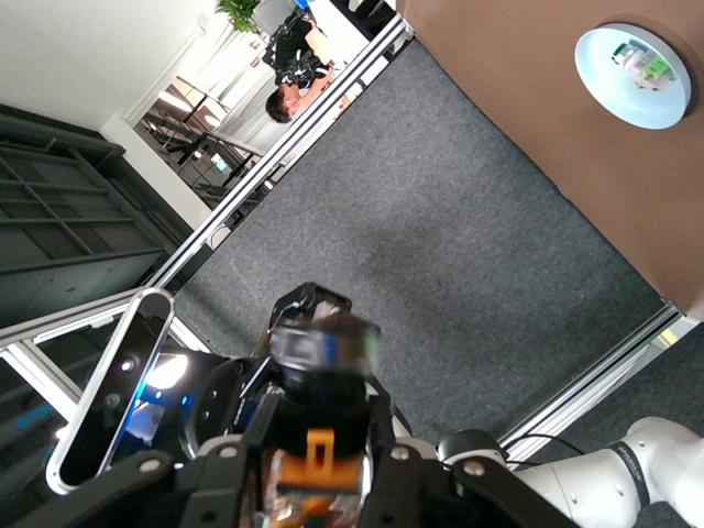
Range to the spot at (15, 340)? Report lengths in centimetres. Roughly is fine. Just the number.
87

Guess how far the spot at (397, 440) is from the lens. Report lengths in centimetres. Roughly is fine. Just the number.
13

Which has more distance from the camera: the spot at (534, 127) or the spot at (430, 164)?
spot at (430, 164)

Need the farther of the spot at (248, 179) and the spot at (525, 62) from the camera.
spot at (248, 179)

For this image, determine the depth of the spot at (374, 237). Report lengths in centimetres. Roughly is fine. Just the number.
139

Find the real distance, not the image one, between the spot at (374, 237) and the spot at (525, 62). Report lengths in centimetres. Roughly is fine. Just the number.
69

